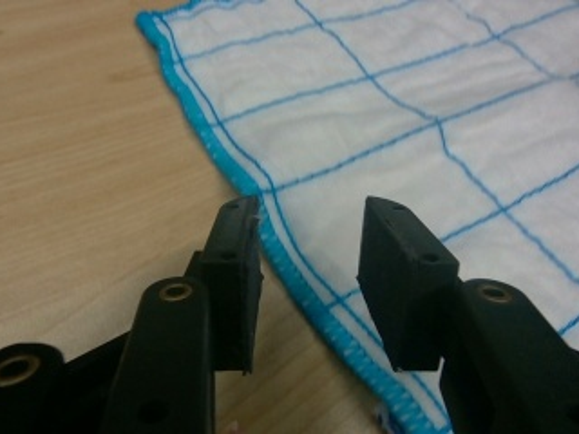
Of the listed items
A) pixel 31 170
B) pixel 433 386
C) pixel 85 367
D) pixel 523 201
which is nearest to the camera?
pixel 85 367

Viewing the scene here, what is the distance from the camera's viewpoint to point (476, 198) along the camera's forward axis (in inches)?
6.43

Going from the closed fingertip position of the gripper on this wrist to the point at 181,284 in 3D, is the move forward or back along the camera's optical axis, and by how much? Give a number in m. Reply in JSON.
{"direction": "back", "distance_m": 0.041}

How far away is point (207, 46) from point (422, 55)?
114 millimetres

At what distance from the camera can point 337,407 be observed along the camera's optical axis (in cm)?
11.4

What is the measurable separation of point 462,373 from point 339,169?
10.7 cm

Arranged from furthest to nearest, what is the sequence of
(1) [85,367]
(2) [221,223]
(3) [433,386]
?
(3) [433,386], (2) [221,223], (1) [85,367]

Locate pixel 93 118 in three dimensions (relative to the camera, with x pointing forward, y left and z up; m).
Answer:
(0.161, 0.082, 0.041)

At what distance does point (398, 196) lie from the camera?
159mm

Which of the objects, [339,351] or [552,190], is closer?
[339,351]

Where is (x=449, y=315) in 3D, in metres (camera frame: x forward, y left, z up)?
(0.071, -0.028, -0.018)

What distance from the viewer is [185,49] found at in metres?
0.192

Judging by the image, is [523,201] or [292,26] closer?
[523,201]

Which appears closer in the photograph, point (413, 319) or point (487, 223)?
point (413, 319)

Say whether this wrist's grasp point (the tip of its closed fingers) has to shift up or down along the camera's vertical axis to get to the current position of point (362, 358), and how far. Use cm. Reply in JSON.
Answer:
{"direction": "down", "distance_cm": 3.6}

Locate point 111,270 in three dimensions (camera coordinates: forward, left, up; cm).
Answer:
(12.7, 5.9, -1.8)

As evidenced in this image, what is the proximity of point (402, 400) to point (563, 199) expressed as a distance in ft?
0.379

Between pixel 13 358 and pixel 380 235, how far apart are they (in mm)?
71

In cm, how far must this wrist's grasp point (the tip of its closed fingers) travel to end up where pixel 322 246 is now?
2.6

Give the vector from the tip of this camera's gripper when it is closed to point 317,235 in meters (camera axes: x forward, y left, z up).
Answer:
(0.026, -0.004, 0.001)

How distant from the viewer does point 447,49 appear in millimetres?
218

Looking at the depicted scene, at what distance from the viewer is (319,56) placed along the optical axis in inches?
7.93

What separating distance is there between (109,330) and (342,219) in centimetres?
8.6

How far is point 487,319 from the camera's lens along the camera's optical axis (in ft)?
0.203

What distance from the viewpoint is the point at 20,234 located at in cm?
12.9

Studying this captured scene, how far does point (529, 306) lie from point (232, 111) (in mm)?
139

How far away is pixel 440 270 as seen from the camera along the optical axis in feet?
0.237
